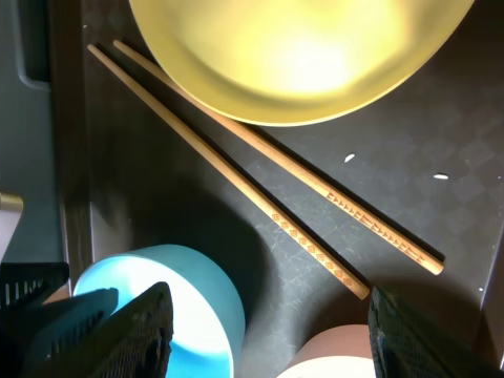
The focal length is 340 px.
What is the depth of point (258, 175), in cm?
21.0
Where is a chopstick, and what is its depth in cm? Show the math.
Location: (385, 231)
Edges: (115, 41), (441, 271)
Size in pixels = sqrt((441 - 115)^2 + (271 - 41)^2) = 399 px
Physical size: about 24.1 cm
Depth = focal length * physical size / size in pixels = 340 * 24.1 / 399 = 20.5 cm
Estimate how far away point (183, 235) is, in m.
0.24
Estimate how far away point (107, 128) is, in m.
0.24
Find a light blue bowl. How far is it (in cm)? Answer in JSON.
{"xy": [208, 337], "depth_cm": 24.9}
